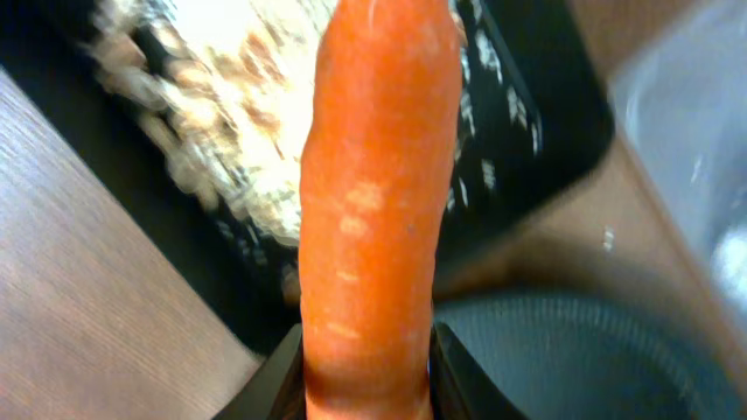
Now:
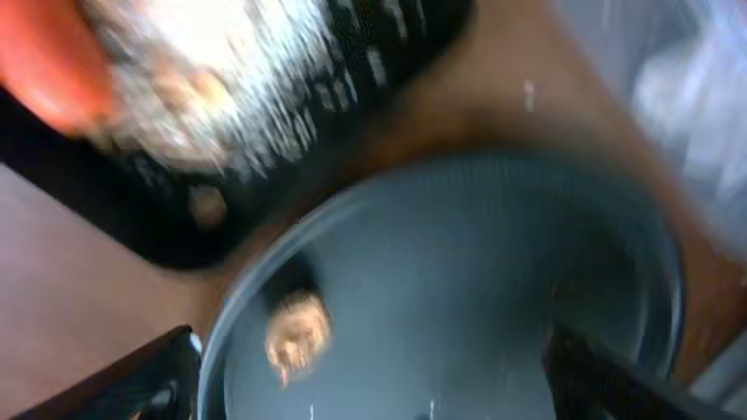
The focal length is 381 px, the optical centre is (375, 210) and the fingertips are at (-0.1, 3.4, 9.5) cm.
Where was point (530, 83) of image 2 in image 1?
[610, 228]
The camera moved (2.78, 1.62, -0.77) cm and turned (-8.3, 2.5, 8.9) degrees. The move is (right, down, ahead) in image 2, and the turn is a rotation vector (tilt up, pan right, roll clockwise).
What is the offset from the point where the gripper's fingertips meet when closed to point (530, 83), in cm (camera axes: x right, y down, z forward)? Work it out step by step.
In image 1: (610, 228)
Lens distortion: small
With the camera's turn undone = (610, 228) rotated by (8.3, -2.5, -8.9) degrees = (586, 138)
Parallax in x = 586 - 530 = 56 px
Pixels from centre = 586 - 375 = 211 px
Depth = (focal length * move right - pixels from centre * move ahead) / parallax = (381 * 2.78 - 211 * (-0.77)) / 56 = (1059.18 - (-162.47)) / 56 = 1221.65 / 56 = 21.8 cm
Right of the camera: about 9.0 cm
Down from the camera: about -7.4 cm
From the fingertips = (right, down, depth) - fingertips = (9.0, -7.4, 21.8) - (-0.1, 3.4, 9.5) = (9.1, -10.8, 12.3) cm
Between the fingers? no
